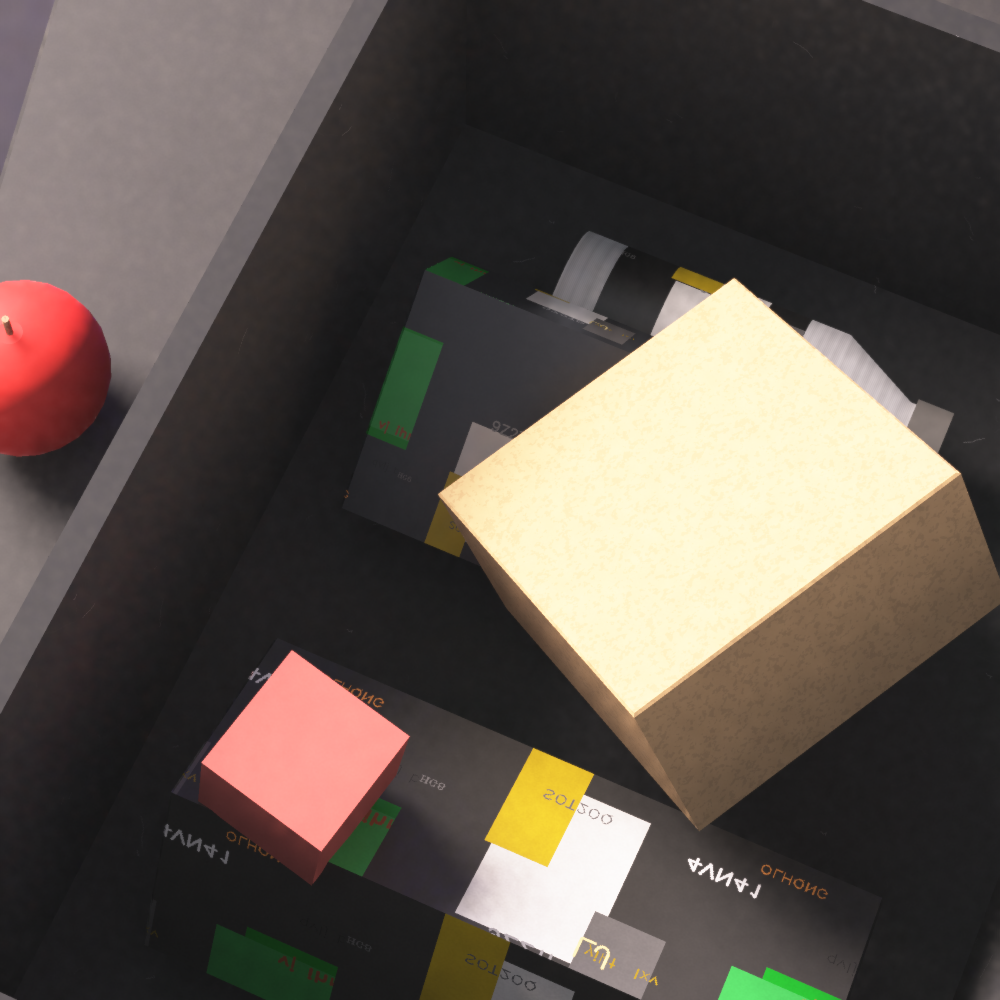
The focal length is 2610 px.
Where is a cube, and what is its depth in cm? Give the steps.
Location: (301, 767)
Edges: (237, 718), (365, 814)
Size in pixels = √((365 − 237)² + (814 − 718)²) = 160 px
Actual size ≈ 4.8 cm
Depth = focal length × actual size / size in pixels = 2610 × 4.8 / 160 = 78.3 cm
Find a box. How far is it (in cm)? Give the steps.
Location: (726, 548)
Edges: (606, 372), (860, 708)
Size in pixels = √((860 − 606)² + (708 − 372)²) = 421 px
Actual size ≈ 13.1 cm
Depth = focal length × actual size / size in pixels = 2610 × 13.1 / 421 = 81.2 cm
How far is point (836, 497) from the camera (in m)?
0.745
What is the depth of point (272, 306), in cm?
81.7
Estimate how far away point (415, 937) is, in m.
0.774
